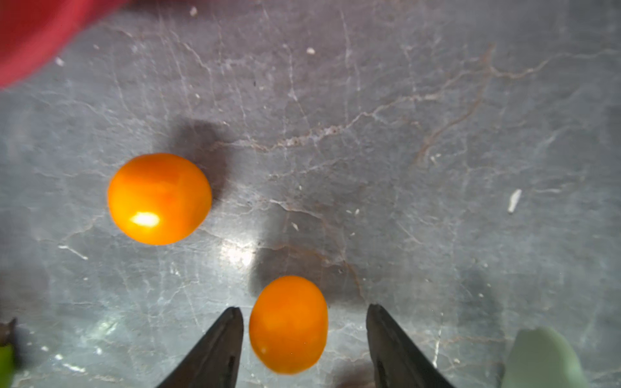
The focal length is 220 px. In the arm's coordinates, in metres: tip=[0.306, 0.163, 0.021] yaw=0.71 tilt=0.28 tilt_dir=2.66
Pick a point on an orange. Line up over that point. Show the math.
Orange: at (288, 329)
Spot straight below the gripper: (300, 317)
Error right in the picture ≈ -0.003 m
Error up in the picture ≈ 0.008 m (measured in the arm's xy plane; from this camera angle, the point appears below the landing spot)
Picture right, in the arm's axes = (cos(yaw), sin(yaw)) = (cos(0.71), sin(0.71)) = (0.758, 0.652)
Picture up, in the arm's axes = (-sin(yaw), cos(yaw)) = (-0.652, 0.758)
Move = error right · picture right + error up · picture up = -0.003 · (0.758, 0.652) + 0.008 · (-0.652, 0.758) = (-0.007, 0.004) m
Target = tip + move = (0.306, 0.163) + (-0.007, 0.004) = (0.299, 0.167) m
Distance to move = √((-0.007)² + 0.004²) = 0.008 m
Already lined up (within 0.02 m)? 0.008 < 0.02, so yes
